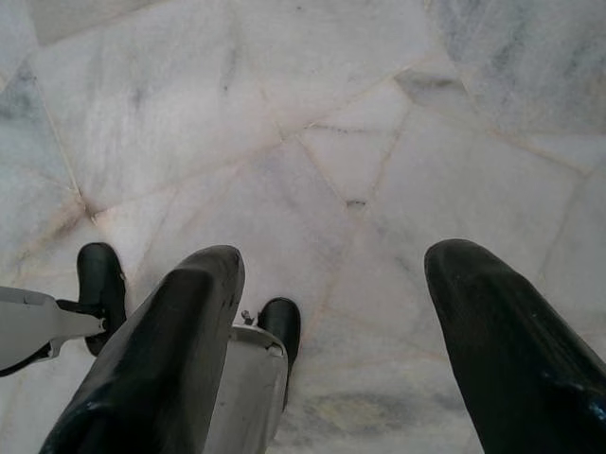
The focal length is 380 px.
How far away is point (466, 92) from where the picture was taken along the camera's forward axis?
64.7 cm

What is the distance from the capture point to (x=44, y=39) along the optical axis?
26.50 inches

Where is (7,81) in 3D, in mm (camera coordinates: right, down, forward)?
(-525, -255, 673)

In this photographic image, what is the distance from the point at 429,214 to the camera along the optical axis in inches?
25.26

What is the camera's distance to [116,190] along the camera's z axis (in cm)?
66.1

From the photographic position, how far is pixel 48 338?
1.582ft

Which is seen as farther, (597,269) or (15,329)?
(597,269)

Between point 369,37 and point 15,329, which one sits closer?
point 15,329

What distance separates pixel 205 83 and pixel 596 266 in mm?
728

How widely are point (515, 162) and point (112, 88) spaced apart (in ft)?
2.325

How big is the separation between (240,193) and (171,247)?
15.0 cm

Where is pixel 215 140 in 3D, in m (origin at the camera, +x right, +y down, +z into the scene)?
(-0.152, -0.146, 0.657)

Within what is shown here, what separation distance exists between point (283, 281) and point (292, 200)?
13.9 centimetres

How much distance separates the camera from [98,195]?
2.170 ft

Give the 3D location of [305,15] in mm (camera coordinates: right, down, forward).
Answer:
(4, -365, 659)

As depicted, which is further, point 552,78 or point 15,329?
point 552,78

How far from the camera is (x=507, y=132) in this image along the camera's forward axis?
2.110 ft

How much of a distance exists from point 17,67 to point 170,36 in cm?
27.9

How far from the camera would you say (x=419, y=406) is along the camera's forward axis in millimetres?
630

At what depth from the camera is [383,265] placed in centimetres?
64.1

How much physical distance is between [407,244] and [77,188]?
1.900 feet
